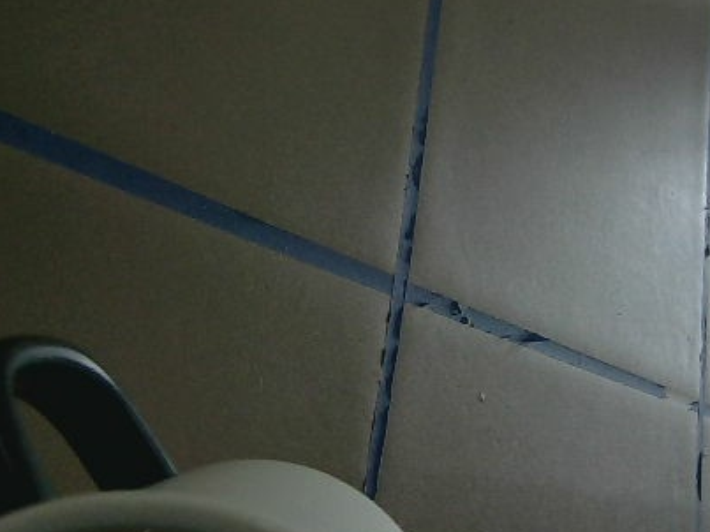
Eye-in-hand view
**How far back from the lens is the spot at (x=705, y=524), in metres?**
about 0.630 metres

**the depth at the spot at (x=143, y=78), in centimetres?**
about 32.8 centimetres

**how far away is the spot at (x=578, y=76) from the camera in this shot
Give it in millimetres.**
about 529 millimetres

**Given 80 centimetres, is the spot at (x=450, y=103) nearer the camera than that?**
yep

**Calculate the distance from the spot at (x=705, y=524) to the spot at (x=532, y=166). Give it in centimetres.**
about 33.5 centimetres

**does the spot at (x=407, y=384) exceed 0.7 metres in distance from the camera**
nope

